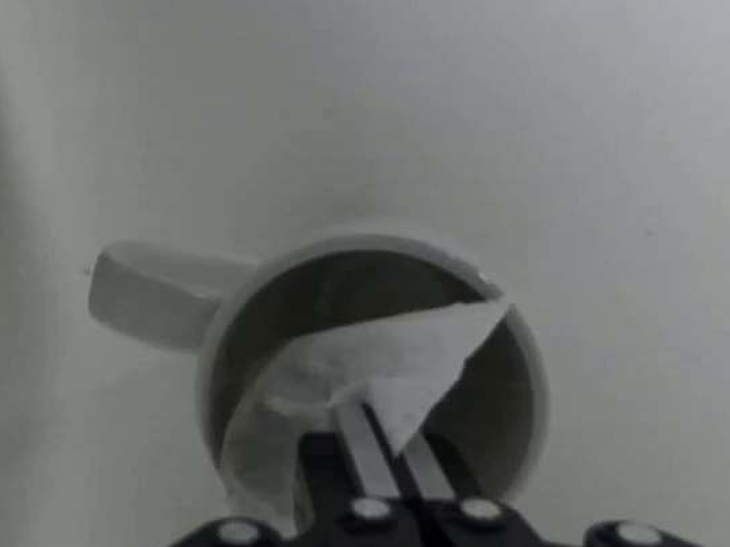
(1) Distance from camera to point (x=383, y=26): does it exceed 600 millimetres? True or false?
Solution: False.
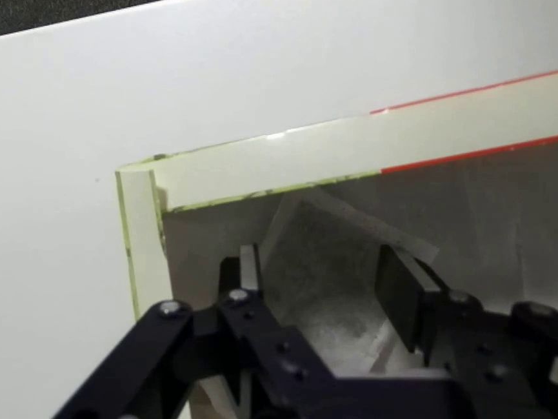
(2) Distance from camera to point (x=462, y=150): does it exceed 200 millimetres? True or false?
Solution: False.
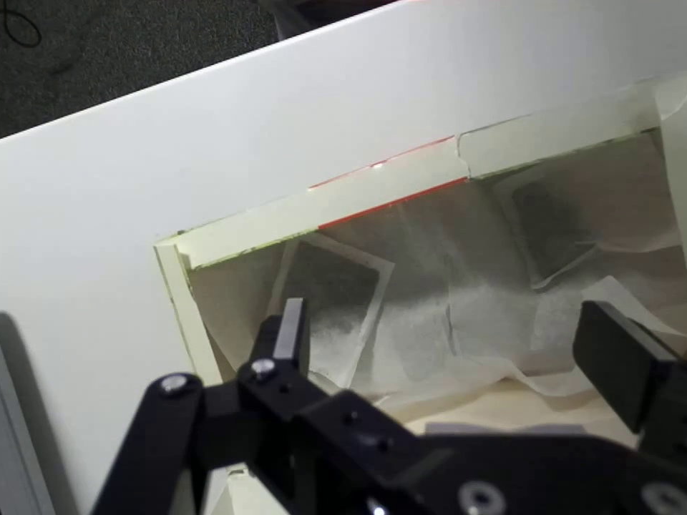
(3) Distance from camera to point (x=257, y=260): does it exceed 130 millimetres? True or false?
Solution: True.
